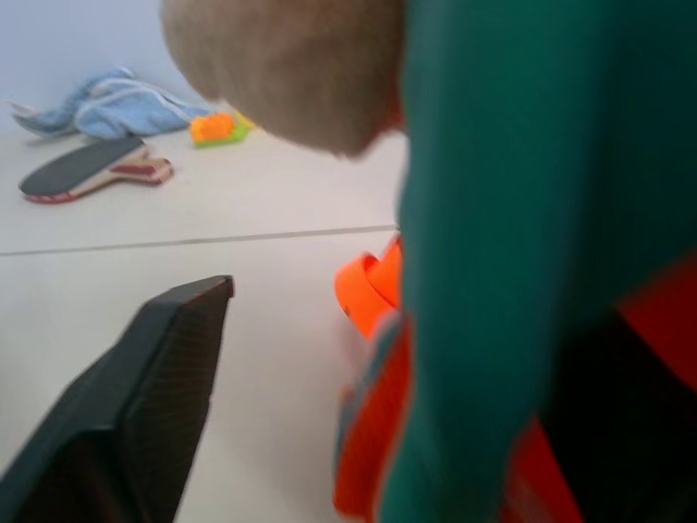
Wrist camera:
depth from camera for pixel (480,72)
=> 59 mm.
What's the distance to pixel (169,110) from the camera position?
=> 601 mm.
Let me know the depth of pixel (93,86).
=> 647 mm.
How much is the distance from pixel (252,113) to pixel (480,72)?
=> 54 mm.
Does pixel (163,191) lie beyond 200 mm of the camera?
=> Yes.
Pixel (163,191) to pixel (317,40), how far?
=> 425 mm.
